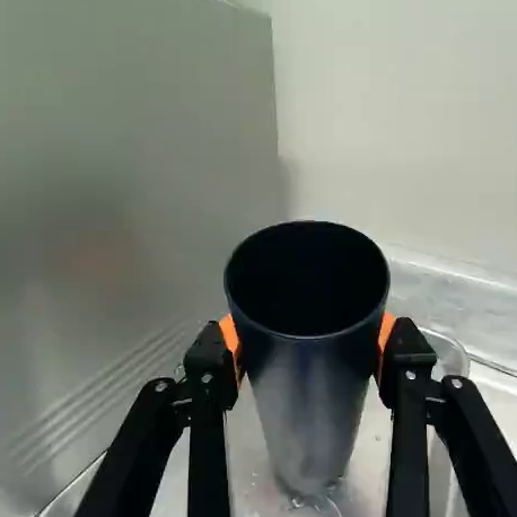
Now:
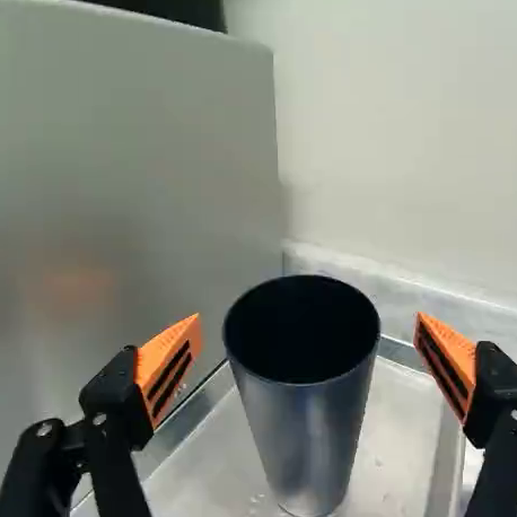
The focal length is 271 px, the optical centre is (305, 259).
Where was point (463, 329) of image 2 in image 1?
[462, 308]
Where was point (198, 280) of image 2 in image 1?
[197, 256]
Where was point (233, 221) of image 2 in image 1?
[231, 197]
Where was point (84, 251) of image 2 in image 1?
[79, 219]
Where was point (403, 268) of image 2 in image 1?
[404, 248]
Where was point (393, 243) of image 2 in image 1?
[394, 223]
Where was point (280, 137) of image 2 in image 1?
[280, 114]
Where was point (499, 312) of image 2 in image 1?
[500, 290]
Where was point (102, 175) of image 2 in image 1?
[96, 141]
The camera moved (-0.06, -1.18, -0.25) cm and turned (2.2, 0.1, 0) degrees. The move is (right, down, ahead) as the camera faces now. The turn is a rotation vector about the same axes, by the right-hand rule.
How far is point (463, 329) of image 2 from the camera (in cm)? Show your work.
In image 1: (462, 308)
Lens distortion: small
With the camera's turn undone = (462, 308) rotated by (-2.2, -0.1, 0) degrees = (463, 319)
Shift in y = 319 − 329 = -10 px
Pixels from centre = 319 − 259 = 60 px
Depth = (focal length × move down − pixels from centre × move ahead) / shift = (271 × (-1.18) − 60 × (-0.25)) / (-10) = (-319.78 − (-15)) / (-10) = -304.78 / (-10) = 30.5 cm
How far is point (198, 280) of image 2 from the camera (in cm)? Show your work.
In image 1: (197, 256)
Lens distortion: small
With the camera's turn undone = (197, 256) rotated by (-2.2, -0.1, 0) degrees = (196, 266)
Shift in y = 266 − 280 = -14 px
Pixels from centre = 266 − 259 = 7 px
Depth = (focal length × move down − pixels from centre × move ahead) / shift = (271 × (-1.18) − 7 × (-0.25)) / (-14) = (-319.78 − (-1.75)) / (-14) = -318.03 / (-14) = 22.7 cm
